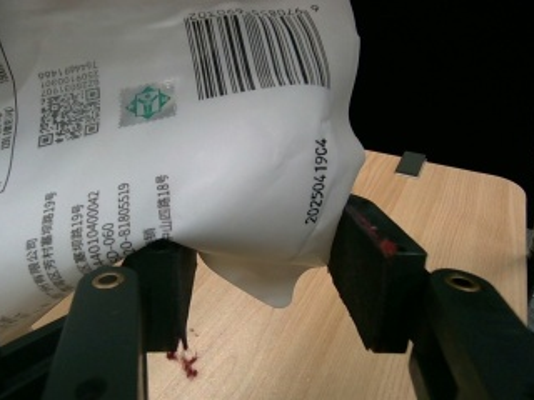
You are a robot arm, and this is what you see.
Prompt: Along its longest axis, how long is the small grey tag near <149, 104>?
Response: 12 millimetres.

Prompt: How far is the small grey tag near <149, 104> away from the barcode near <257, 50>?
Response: 26 millimetres.

